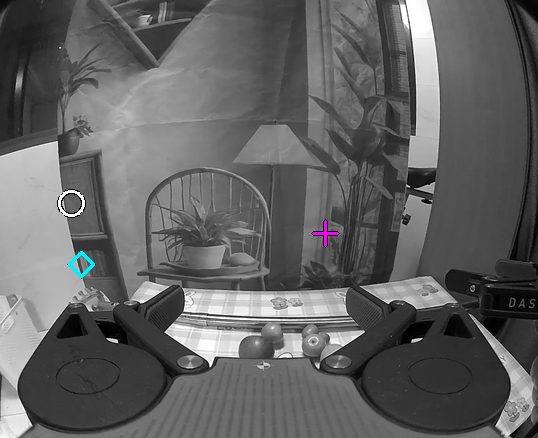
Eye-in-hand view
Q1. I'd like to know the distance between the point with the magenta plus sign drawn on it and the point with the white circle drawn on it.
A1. ~89.4 cm.

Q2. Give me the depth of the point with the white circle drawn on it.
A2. ~68.5 cm.

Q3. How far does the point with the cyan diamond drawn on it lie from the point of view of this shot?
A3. ~76.2 cm.

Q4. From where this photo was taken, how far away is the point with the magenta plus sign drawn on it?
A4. ~83.0 cm.

